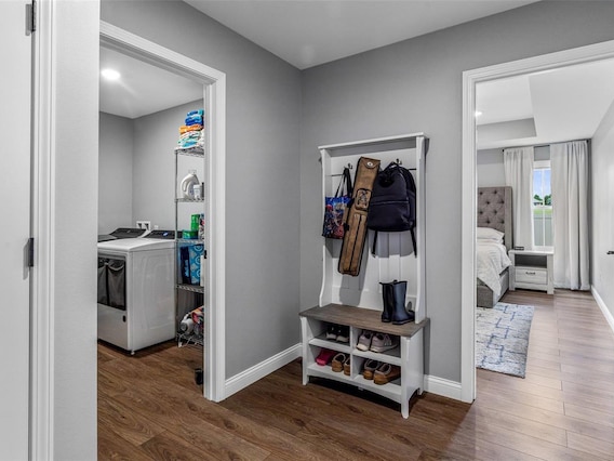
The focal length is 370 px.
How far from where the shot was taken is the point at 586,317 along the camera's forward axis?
14.3 ft

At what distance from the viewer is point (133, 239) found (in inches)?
159

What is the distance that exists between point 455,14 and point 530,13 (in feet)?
1.36

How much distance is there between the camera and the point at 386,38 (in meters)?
2.61

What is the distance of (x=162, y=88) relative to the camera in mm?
3605

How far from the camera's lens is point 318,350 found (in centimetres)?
275

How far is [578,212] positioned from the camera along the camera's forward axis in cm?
581

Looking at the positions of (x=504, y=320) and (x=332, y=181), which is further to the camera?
(x=504, y=320)

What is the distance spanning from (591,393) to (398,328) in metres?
1.45

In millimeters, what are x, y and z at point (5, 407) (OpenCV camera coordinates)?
(-909, 533, 1109)

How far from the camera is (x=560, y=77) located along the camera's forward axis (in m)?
3.37

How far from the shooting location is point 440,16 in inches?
91.8

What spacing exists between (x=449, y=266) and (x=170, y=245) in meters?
2.56

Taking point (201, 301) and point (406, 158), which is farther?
point (201, 301)

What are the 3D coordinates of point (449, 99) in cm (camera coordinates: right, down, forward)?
(95, -88, 246)

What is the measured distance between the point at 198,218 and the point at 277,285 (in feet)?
3.68

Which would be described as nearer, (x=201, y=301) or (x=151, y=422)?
(x=151, y=422)

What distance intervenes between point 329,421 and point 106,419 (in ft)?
4.41

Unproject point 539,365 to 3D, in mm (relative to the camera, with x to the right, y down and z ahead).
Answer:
(1889, 1091, 2995)

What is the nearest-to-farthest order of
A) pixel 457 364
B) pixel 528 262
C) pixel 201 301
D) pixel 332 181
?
pixel 457 364 → pixel 332 181 → pixel 201 301 → pixel 528 262

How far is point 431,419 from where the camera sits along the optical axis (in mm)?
2204

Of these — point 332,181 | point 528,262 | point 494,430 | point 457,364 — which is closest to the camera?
point 494,430

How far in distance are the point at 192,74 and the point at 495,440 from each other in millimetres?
2721
